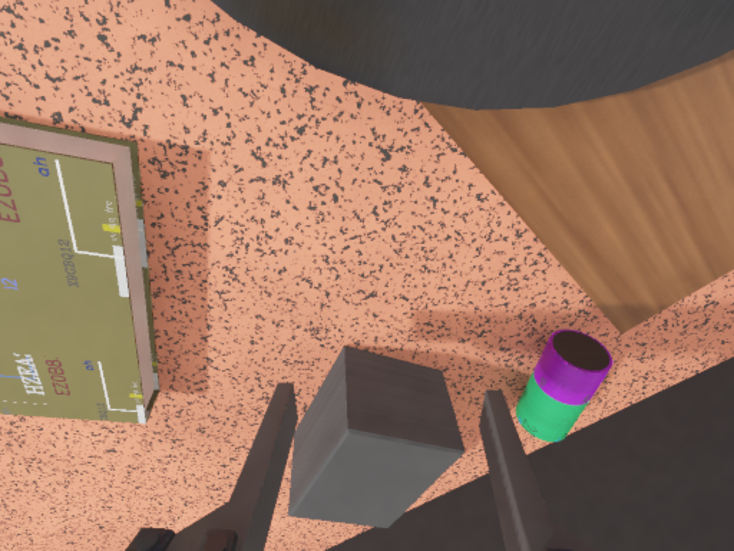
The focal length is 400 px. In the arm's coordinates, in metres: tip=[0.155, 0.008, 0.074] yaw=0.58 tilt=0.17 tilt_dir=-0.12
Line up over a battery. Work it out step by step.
Battery: at (562, 383)
Going straight down, the gripper lands at: (374, 308)
Gap right in the picture ≈ 0.078 m
Gap up in the picture ≈ -0.030 m
Picture right, in the arm's axes = (cos(yaw), sin(yaw)) = (cos(0.58), sin(0.58)) = (0.836, 0.548)
Picture up, in the arm's axes = (-sin(yaw), cos(yaw)) = (-0.548, 0.836)
Move = gap right × picture right + gap up × picture up = 0.078 × (0.836, 0.548) + (-0.030) × (-0.548, 0.836) = (0.082, 0.018) m
New position = tip + move = (0.155, 0.008) + (0.082, 0.018) = (0.237, 0.026) m
Length of the move = √(0.082² + 0.018²) = 0.084 m
Lined up before the move (within 0.02 m)? 0.084 ≥ 0.02, so no
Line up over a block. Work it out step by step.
Block: at (372, 441)
Going straight down, the gripper lands at: (374, 308)
Gap right in the picture ≈ -0.005 m
Gap up in the picture ≈ -0.026 m
Picture right, in the arm's axes = (cos(yaw), sin(yaw)) = (cos(0.58), sin(0.58)) = (0.836, 0.548)
Picture up, in the arm's axes = (-sin(yaw), cos(yaw)) = (-0.548, 0.836)
Move = gap right × picture right + gap up × picture up = -0.005 × (0.836, 0.548) + (-0.026) × (-0.548, 0.836) = (0.010, -0.024) m
New position = tip + move = (0.155, 0.008) + (0.010, -0.024) = (0.165, -0.016) m
Length of the move = √(0.010² + (-0.024)²) = 0.026 m
Lined up before the move (within 0.02 m)? 0.026 ≥ 0.02, so no
